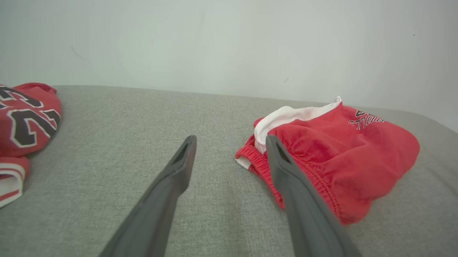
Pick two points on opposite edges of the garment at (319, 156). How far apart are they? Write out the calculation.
Actual size ≈ 13.3 cm
Edge pixels: (254, 124), (389, 191)
Size in the image = sqrt((389 - 254)^2 + (191 - 124)^2) = 151 px
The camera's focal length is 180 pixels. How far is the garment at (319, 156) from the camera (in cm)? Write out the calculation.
Distance from the camera = focal length * actual size / size in the image = 180 * 13.3 / 151 = 15.9 cm
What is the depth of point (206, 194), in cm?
15.1
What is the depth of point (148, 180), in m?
0.155
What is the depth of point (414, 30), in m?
0.469
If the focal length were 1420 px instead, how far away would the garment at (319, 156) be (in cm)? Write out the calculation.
Distance from the camera = focal length * actual size / size in the image = 1420 * 13.3 / 151 = 125.1 cm
